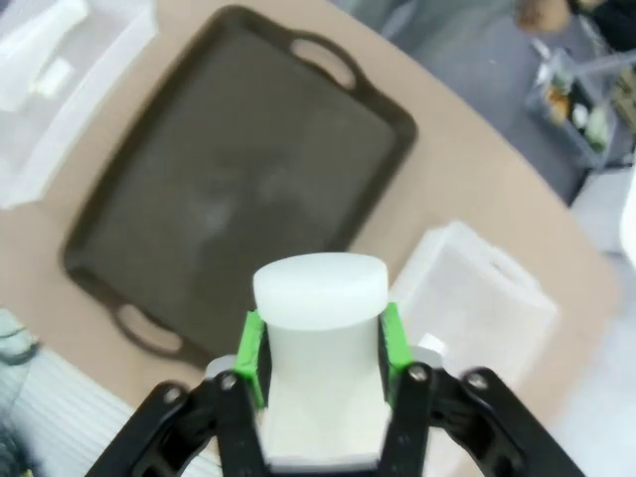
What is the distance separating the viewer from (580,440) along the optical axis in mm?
716

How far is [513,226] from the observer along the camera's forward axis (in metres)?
0.462

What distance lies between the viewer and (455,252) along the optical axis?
0.445 metres

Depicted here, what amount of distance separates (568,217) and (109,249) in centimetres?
66.2

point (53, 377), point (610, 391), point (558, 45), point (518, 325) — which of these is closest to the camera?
point (518, 325)

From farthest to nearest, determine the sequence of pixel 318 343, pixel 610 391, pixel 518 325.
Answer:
pixel 610 391, pixel 518 325, pixel 318 343

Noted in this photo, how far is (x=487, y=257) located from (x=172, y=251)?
36.7cm

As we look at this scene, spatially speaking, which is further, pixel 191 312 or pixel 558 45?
pixel 558 45

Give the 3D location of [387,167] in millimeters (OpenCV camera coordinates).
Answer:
(82, -95, 419)

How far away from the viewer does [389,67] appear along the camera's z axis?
41.5 centimetres

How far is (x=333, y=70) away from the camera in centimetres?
39.7

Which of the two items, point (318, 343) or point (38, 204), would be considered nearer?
point (318, 343)

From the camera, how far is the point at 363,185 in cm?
41.9

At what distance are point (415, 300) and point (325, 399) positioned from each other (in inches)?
13.27

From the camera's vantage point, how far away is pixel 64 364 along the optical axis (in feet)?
1.679

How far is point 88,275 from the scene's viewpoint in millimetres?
370

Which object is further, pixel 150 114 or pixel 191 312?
pixel 191 312

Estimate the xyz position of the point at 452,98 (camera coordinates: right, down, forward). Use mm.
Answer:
(180, -198, 432)

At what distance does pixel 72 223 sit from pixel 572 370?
0.821 metres

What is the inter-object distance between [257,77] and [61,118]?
23.2 cm

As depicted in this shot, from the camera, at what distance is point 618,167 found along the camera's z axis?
1260mm

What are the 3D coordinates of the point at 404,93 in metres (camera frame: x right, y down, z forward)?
(0.110, -0.194, 0.421)

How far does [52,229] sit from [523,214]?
2.108 ft
